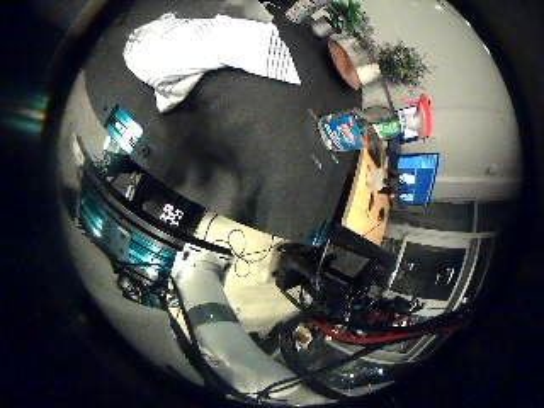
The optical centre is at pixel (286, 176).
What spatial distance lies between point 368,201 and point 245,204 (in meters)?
0.691

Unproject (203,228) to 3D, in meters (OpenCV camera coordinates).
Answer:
(-0.695, 0.451, 0.844)

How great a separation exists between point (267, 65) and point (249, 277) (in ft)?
5.478

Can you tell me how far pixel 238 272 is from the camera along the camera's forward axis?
1.021m

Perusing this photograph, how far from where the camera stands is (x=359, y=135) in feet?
0.879

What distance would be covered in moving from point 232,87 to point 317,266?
1667 millimetres

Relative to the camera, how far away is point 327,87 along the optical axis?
1.248 ft

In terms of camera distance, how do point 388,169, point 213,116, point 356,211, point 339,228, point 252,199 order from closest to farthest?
point 213,116
point 252,199
point 356,211
point 339,228
point 388,169

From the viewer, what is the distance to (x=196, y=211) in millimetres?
499

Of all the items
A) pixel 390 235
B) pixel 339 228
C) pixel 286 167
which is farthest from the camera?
pixel 390 235

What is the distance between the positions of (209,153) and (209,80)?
134 millimetres

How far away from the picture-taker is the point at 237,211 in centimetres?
21.2

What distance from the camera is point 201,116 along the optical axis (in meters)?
0.169

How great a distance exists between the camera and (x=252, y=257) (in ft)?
3.648

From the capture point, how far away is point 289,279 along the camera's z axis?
1.044 m

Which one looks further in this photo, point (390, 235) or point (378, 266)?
point (390, 235)

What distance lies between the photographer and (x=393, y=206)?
147.8 centimetres

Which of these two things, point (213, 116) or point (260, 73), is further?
point (260, 73)

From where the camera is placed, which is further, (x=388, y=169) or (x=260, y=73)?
(x=388, y=169)

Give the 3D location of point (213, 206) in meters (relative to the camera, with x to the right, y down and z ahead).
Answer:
(-0.126, 0.056, 0.186)

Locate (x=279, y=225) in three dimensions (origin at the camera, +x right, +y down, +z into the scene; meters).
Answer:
(-0.022, 0.117, 0.269)

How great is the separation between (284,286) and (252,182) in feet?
4.494

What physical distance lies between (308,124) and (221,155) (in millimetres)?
227
